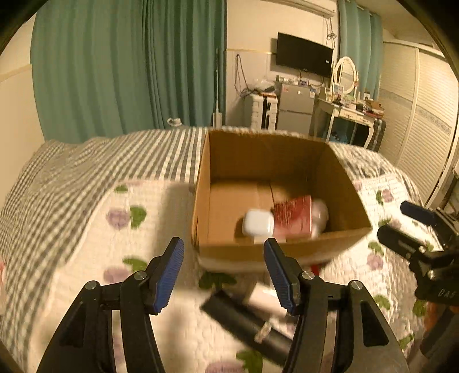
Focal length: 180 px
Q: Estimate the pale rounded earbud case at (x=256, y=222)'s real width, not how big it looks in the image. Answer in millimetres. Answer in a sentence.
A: The width of the pale rounded earbud case at (x=256, y=222) is 49 millimetres.
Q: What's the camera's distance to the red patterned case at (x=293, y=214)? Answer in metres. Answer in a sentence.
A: The depth of the red patterned case at (x=293, y=214) is 0.268 metres.
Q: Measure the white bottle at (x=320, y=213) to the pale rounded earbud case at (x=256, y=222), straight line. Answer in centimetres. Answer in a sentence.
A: Between the white bottle at (x=320, y=213) and the pale rounded earbud case at (x=256, y=222), the distance is 11.1 centimetres.
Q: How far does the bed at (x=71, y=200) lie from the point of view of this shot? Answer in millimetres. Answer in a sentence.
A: The estimated depth of the bed at (x=71, y=200) from the camera is 235 millimetres.
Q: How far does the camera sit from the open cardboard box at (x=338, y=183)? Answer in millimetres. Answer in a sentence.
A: Along the camera's viewing axis, the open cardboard box at (x=338, y=183) is 242 millimetres out.
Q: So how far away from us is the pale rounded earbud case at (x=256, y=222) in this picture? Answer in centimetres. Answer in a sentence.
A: The z-distance from the camera to the pale rounded earbud case at (x=256, y=222) is 26.4 centimetres.
